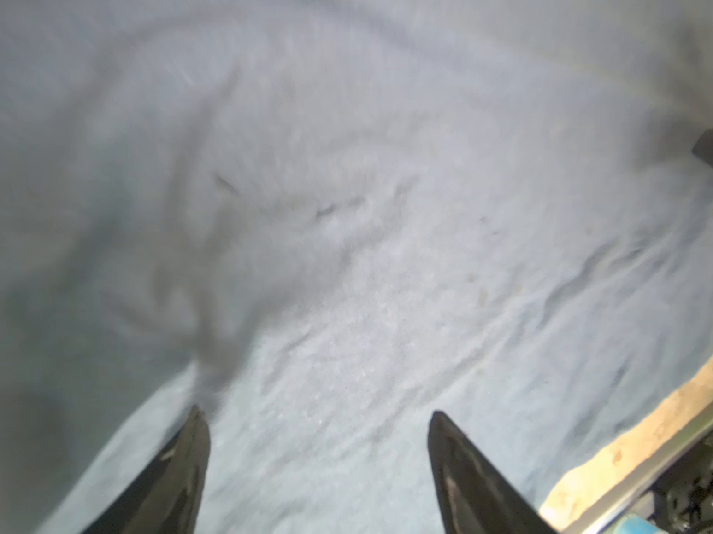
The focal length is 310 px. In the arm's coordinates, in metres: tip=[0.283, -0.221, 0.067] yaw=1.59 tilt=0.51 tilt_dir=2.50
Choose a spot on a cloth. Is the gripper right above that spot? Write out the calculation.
Cloth: pixel (333, 208)
Spot straight below the gripper: (278, 357)
Offset right in the image ≈ 0.026 m
Offset up in the image ≈ 0.065 m
Image right, in the arm's axes = (cos(yaw), sin(yaw)) = (cos(1.59), sin(1.59)) = (-0.019, 1.000)
Image up, in the arm's axes = (-sin(yaw), cos(yaw)) = (-1.000, -0.019)
Move = offset right · image right + offset up · image up = 0.026 · (-0.019, 1.000) + 0.065 · (-1.000, -0.019) = (-0.065, 0.025) m
Goal = tip + move = (0.283, -0.221) + (-0.065, 0.025) = (0.218, -0.196) m
Distance to move = √((-0.065)² + 0.025²) = 0.070 m
Lined up (within 0.02 m)? 0.070 ≥ 0.02, so no
